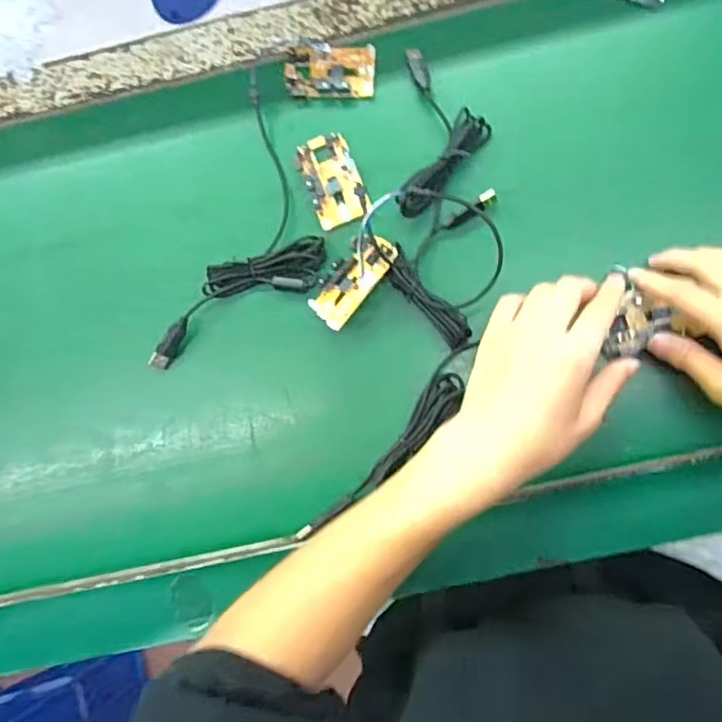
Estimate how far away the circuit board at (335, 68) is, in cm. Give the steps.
Edges: (282, 71), (376, 71)
Actual size ≈ 8.1 cm
Size in pixels = 376 - 282 = 94 px
Focal length ≈ 580 px
Depth = focal length × actual size / size in pixels = 580 × 8.1 / 94 = 50.0 cm
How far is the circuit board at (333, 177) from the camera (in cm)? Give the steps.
Edges: (315, 136), (349, 223)
Actual size ≈ 7.8 cm
Size in pixels = √((349 - 315)² + (223 - 136)²) = 93 px
Depth = focal length × actual size / size in pixels = 580 × 7.8 / 93 = 48.6 cm
